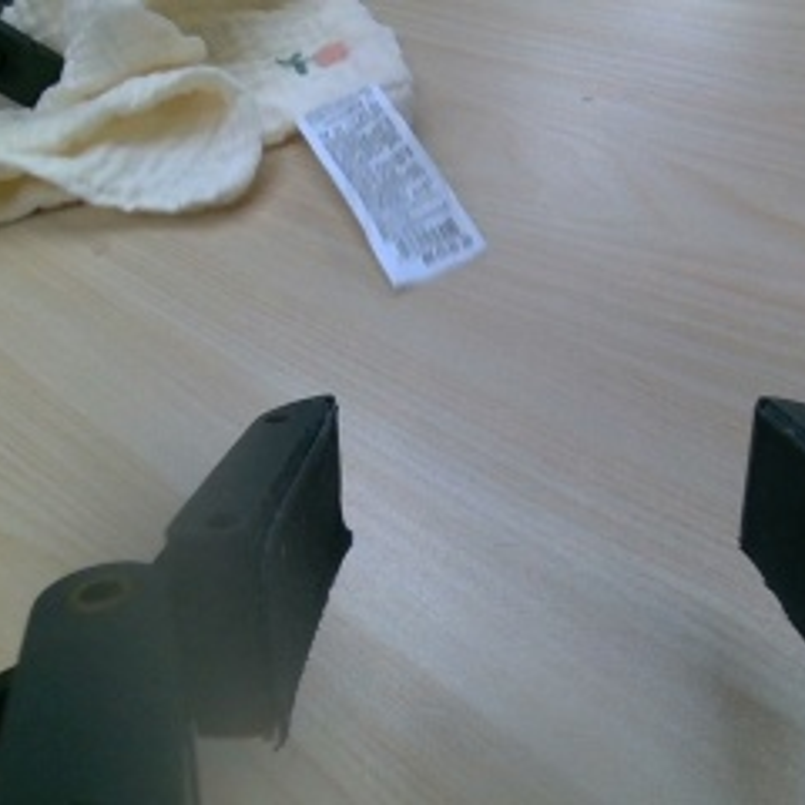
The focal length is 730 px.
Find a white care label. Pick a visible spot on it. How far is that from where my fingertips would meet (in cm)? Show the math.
Where the fingertips would meet: at (535, 458), depth ~ 11.2 cm
White care label: at (424, 236), depth ~ 20.3 cm
Forward = object depth - fingertip depth = 20.3 - 11.2 = 9.1 cm
Right of the fingertips ~ -2.4 cm
Down from the fingertips ~ -5.5 cm
Total distance = sqrt(forward**2 + right**2 + down**2) = sqrt(9.1**2 + (-2.4)**2 + (-5.5)**2) = 10.9 cm
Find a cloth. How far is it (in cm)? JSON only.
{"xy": [196, 75], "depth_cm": 23.5}
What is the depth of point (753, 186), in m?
0.195
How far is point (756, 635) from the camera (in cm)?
12.5
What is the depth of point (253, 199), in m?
0.229
